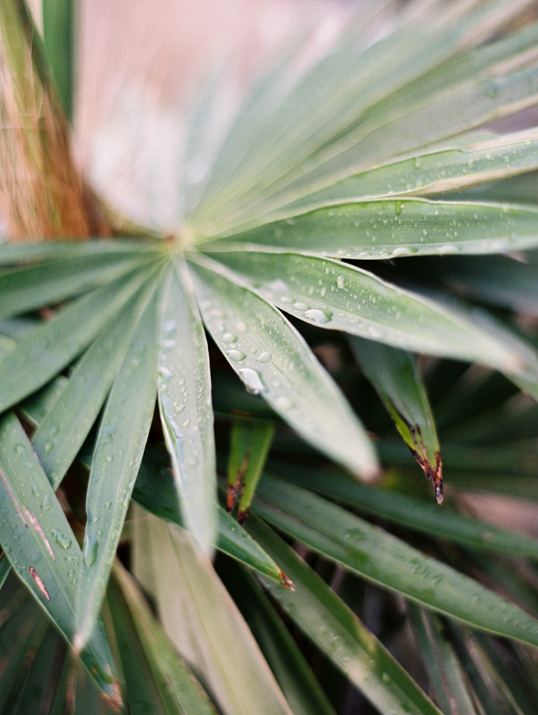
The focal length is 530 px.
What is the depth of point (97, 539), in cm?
22.0
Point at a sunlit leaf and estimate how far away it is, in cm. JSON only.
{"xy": [280, 366], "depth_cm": 22.2}
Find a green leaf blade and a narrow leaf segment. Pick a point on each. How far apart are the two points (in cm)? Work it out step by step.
Green leaf blade: at (117, 462), depth ≈ 23.9 cm
Narrow leaf segment: at (404, 402), depth ≈ 27.9 cm
Gap in the image plane ≈ 14.3 cm
Depth gap = 27.9 − 23.9 = 4.0 cm
Total distance = √(gap in the image plane² + depth gap²) = √(14.3² + 4.0²) = 14.8 cm
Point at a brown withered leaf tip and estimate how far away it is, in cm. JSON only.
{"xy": [431, 471], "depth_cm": 25.3}
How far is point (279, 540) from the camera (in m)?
0.300
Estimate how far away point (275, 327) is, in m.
0.236
